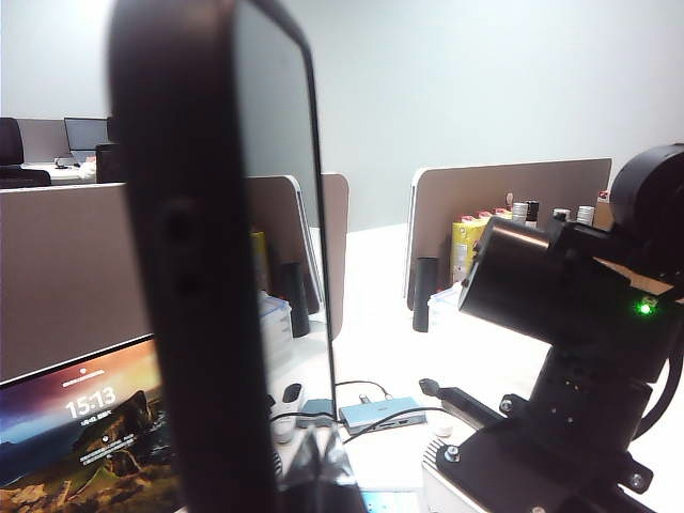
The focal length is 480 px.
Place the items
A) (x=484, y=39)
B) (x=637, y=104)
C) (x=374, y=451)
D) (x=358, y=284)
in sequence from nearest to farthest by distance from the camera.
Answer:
(x=374, y=451)
(x=358, y=284)
(x=637, y=104)
(x=484, y=39)

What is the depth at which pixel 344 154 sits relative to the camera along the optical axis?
10.015 ft

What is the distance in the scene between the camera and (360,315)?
1.129 meters

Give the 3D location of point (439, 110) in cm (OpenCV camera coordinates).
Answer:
(47.5, -78.9, 260.4)

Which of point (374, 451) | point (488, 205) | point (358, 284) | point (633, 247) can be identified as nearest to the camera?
point (633, 247)

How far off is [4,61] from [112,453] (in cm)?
380.0

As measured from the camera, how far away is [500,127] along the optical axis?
2383 mm

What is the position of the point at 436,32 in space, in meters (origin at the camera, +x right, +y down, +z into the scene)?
(0.445, -1.175, 2.542)

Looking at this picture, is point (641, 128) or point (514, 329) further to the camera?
point (641, 128)

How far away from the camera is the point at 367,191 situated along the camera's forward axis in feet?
9.892

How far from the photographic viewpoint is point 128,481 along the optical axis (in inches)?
19.88

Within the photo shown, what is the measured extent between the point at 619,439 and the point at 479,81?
95.38 inches

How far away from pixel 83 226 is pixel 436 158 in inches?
90.00

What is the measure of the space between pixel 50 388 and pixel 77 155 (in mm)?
3636

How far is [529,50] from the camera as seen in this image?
7.296 feet

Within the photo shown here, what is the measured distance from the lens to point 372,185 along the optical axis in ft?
9.755

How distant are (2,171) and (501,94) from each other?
208.6 cm

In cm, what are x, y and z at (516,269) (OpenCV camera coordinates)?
(8.9, 0.7, 26.0)

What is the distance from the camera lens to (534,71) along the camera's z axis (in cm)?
222.3

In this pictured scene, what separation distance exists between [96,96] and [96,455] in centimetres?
377.1

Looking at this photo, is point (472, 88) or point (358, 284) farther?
point (472, 88)

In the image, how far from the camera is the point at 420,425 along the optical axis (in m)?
0.724
